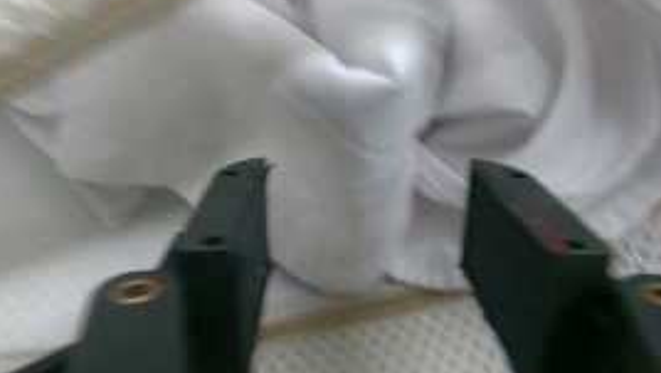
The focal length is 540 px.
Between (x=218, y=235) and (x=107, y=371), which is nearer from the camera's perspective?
(x=107, y=371)

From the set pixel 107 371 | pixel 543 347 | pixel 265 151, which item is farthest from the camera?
pixel 265 151

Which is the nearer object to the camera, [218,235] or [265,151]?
[218,235]

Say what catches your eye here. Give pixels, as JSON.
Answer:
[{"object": "white cloth", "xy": [383, 92]}]

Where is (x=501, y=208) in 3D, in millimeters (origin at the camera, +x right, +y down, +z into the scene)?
(27, 3, 86)

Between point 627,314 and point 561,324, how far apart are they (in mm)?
11

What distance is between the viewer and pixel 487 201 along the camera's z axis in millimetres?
92

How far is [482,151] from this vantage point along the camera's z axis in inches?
7.09

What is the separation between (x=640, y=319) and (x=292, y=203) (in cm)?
9.5

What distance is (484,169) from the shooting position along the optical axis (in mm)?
98

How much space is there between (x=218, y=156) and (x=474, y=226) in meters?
0.086

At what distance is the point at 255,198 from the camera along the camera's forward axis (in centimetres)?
9.4

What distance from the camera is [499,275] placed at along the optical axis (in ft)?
0.286

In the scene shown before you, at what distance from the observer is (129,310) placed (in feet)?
0.207

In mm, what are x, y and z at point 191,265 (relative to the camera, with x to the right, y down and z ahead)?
(-19, 11, 73)

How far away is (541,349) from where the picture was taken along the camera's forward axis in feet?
0.246

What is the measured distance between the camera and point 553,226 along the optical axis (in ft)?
0.257
